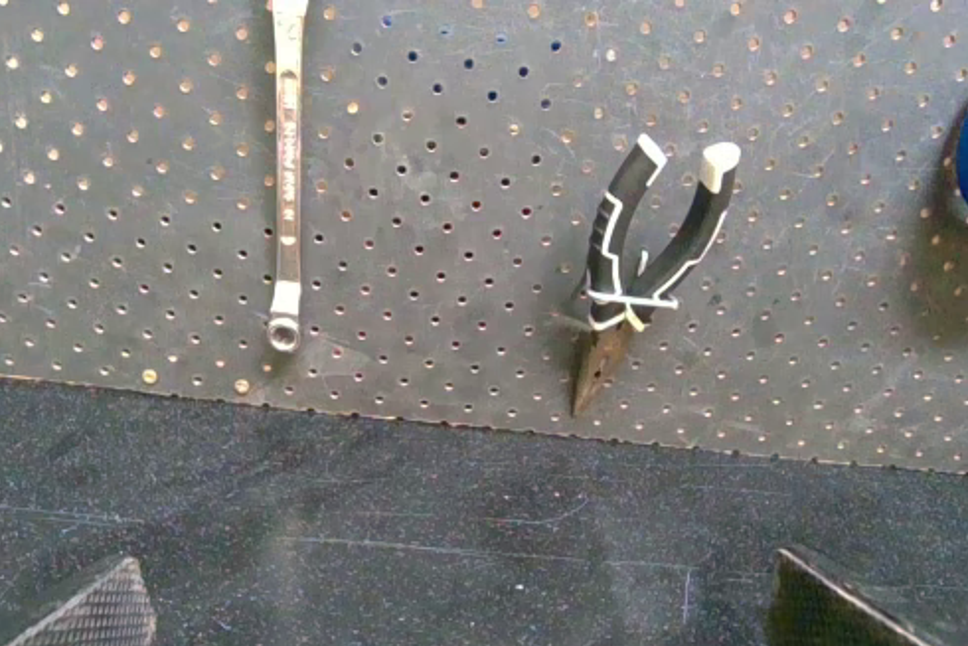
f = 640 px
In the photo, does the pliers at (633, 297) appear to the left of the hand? No.
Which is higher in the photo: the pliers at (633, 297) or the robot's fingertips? The pliers at (633, 297) is higher in the photo.
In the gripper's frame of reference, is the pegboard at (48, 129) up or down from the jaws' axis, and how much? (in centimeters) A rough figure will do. Shift 4 cm up.
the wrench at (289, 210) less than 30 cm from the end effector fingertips Yes.
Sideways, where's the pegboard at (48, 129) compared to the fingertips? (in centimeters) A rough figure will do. My estimate is 20 cm left.
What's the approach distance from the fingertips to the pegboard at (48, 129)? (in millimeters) I'd say 238 mm.
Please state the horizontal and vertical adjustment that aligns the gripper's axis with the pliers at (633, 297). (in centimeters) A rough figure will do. It's 8 cm right and 4 cm down.
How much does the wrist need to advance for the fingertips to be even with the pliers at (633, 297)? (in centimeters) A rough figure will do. Something like 22 cm.
